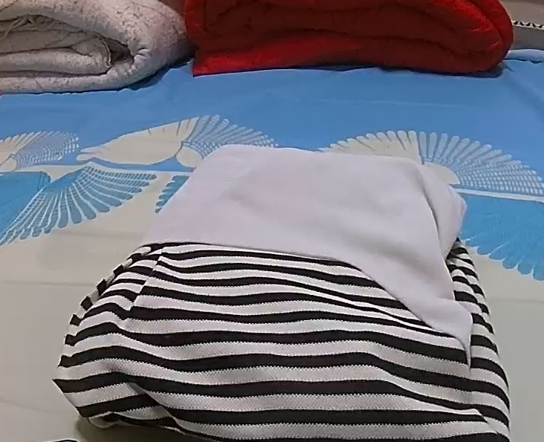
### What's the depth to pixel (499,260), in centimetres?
The camera is 46 centimetres from pixel (499,260).

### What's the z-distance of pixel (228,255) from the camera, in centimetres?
Looks like 37 centimetres.

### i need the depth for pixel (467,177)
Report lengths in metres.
Maybe 0.60 metres.

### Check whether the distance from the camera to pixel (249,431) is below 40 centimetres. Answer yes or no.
Yes

